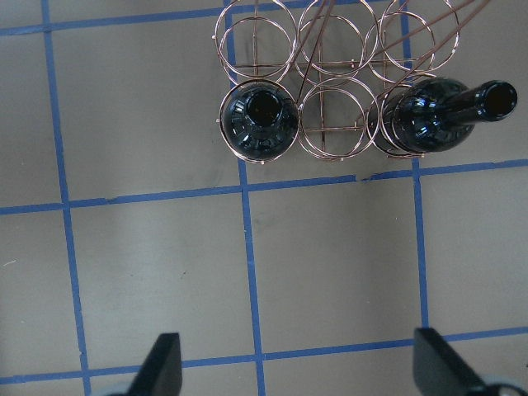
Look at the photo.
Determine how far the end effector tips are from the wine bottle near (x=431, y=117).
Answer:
About 267 millimetres
